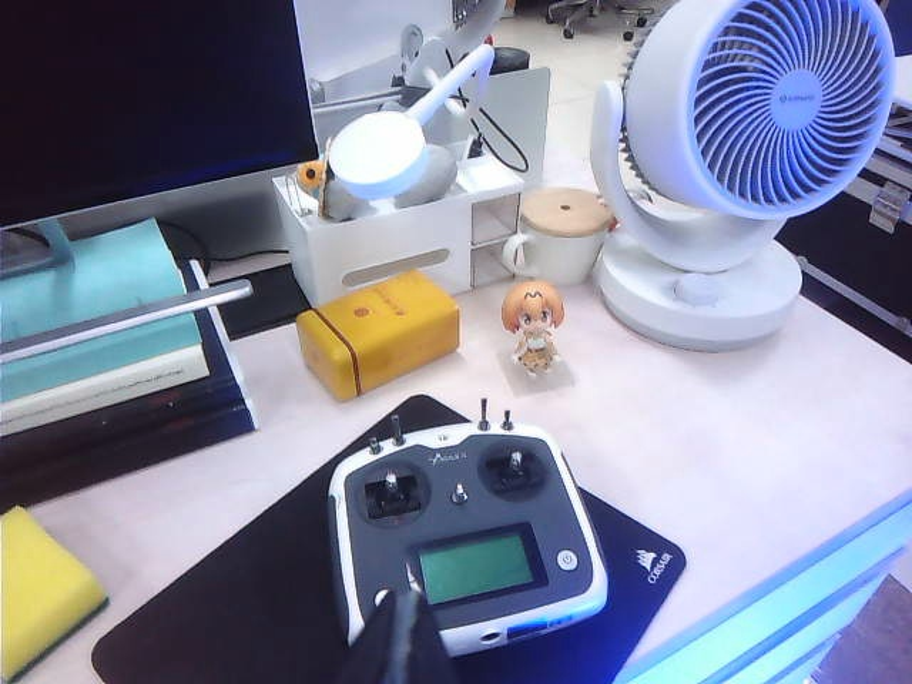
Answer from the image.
the on-screen vertical direction for getting the sponge to the yellow box at x=381, y=331 is up
Horizontal move in the image needed to bring the sponge to the yellow box at x=381, y=331: right.
from the camera's view, the controller is, relative to the sponge, on the right.
Vertical direction in the photo, the yellow box at x=381, y=331 to the controller: down.
